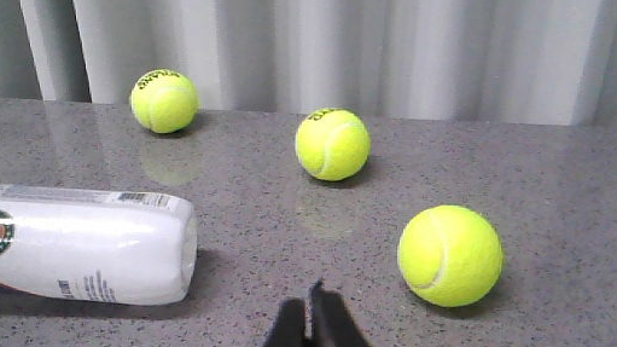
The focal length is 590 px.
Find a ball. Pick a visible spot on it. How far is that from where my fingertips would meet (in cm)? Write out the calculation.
Where the fingertips would meet: at (313, 339), depth ~ 11.7 cm
Ball: at (448, 250), depth ~ 36.5 cm
Forward = object depth - fingertip depth = 36.5 - 11.7 = 24.8 cm
Right of the fingertips ~ 8.5 cm
Down from the fingertips ~ 1.3 cm
Total distance = sqrt(forward**2 + right**2 + down**2) = sqrt(24.8**2 + 8.5**2 + 1.3**2) = 26.2 cm
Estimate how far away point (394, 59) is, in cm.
66.9
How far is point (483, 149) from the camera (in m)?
0.605
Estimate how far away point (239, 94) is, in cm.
69.9
